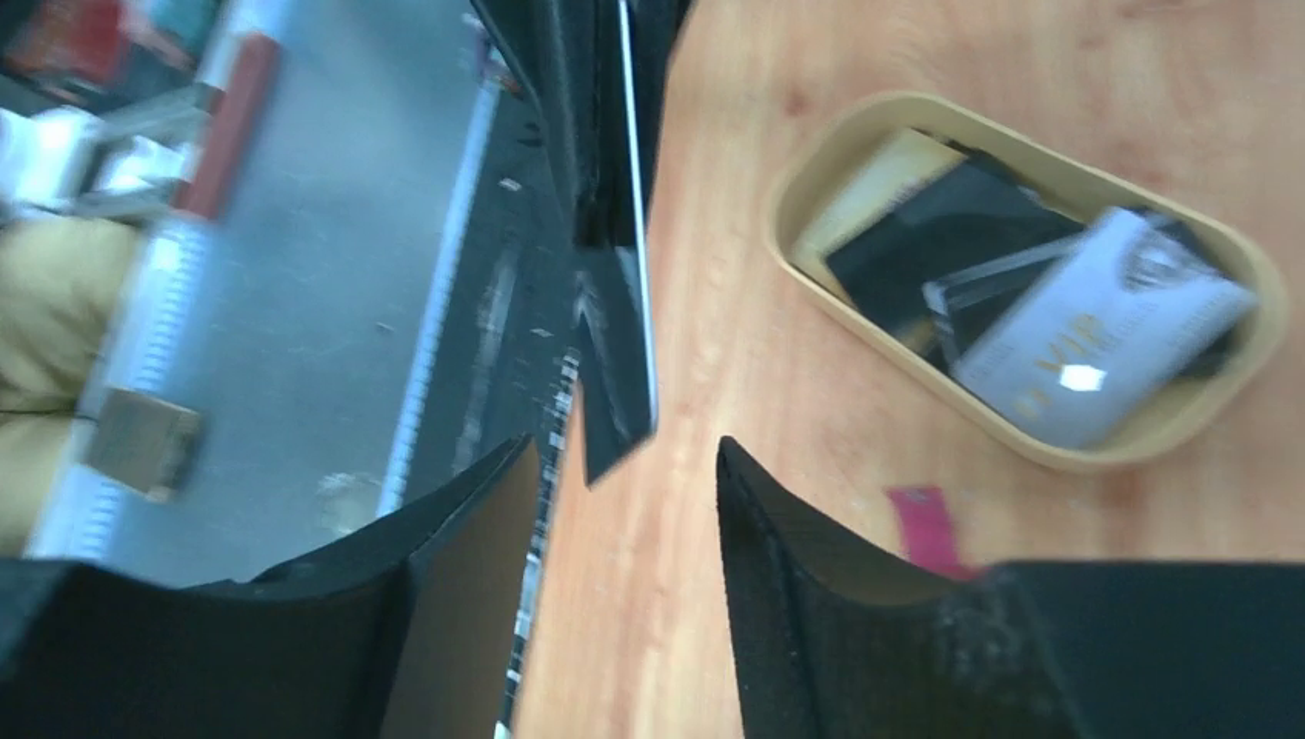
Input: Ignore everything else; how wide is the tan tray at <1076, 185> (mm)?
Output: 111 millimetres wide.
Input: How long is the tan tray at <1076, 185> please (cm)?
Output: Maybe 19.0 centimetres.
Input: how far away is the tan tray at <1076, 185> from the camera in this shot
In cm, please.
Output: 26.5 centimetres.
